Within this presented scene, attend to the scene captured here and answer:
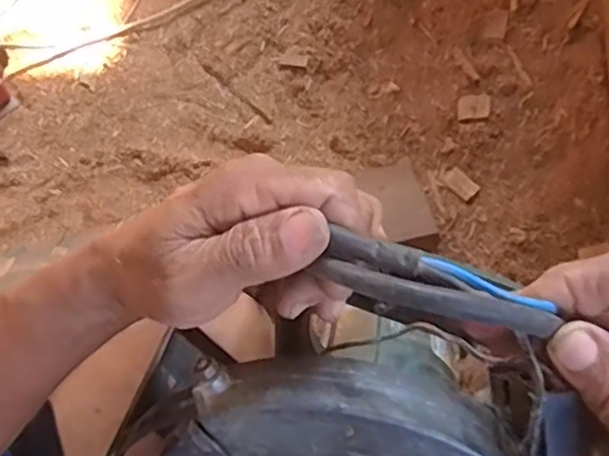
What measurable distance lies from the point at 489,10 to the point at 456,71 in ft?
0.389

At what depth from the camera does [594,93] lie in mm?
937

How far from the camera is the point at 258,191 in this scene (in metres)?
0.268

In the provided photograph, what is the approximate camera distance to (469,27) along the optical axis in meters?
1.030

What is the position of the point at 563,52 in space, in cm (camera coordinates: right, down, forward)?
(36.0, -25.0, 97.5)

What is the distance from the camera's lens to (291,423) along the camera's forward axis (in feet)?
0.898

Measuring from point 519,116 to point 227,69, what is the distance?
0.417 m

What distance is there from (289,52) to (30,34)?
1.289ft

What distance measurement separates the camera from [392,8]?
1.057m

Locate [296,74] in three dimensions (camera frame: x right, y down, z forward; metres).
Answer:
(-0.014, -0.228, 0.987)

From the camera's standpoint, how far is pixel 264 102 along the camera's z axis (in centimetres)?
96.2

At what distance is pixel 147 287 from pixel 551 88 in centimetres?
82.8

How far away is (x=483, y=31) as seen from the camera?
102.1 centimetres

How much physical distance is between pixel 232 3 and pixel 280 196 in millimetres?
841

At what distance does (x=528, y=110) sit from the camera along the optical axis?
0.959 m

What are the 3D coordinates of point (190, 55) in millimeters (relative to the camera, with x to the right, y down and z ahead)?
(-173, -260, 987)

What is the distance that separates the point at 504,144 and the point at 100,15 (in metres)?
0.625

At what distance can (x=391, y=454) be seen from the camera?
0.274 metres
